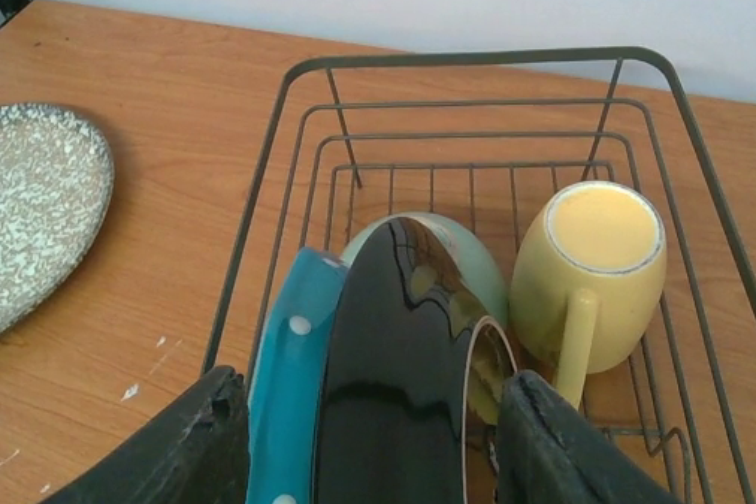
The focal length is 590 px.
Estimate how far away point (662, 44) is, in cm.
47.9
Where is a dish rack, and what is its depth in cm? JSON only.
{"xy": [465, 136], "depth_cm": 49.8}
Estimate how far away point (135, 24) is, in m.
0.664
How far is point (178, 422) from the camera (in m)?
0.070
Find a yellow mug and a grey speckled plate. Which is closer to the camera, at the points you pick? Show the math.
Yellow mug: at (592, 259), depth: about 28.1 cm
Grey speckled plate: at (0, 192), depth: about 51.0 cm
Compare the depths: 28.1 < 51.0
Closer to the camera: yellow mug
